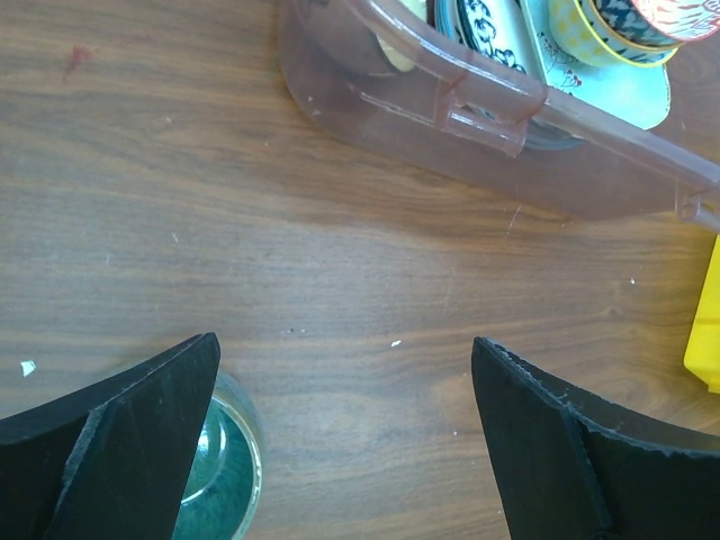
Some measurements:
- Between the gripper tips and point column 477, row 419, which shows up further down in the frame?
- Point column 477, row 419
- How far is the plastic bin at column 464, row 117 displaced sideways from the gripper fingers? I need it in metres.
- Right by 0.054 m
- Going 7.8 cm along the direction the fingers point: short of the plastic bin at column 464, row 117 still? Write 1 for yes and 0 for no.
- 1
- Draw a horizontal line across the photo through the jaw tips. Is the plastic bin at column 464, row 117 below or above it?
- Above
